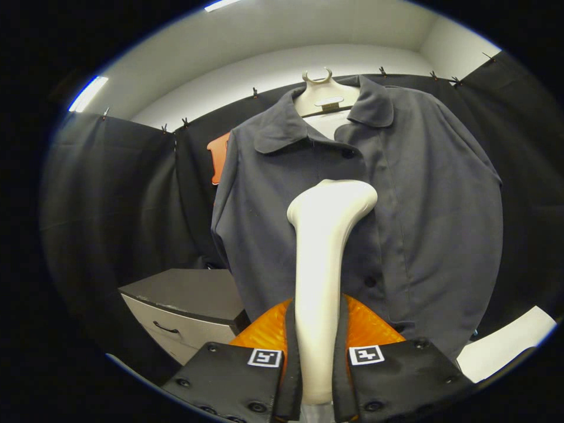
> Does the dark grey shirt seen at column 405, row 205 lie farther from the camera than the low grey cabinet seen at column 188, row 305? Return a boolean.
False
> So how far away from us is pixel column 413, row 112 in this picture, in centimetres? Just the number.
20.1
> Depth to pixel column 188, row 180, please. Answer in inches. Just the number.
42.1
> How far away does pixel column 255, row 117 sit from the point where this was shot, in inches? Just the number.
12.7
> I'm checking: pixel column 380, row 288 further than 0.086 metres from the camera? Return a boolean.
True
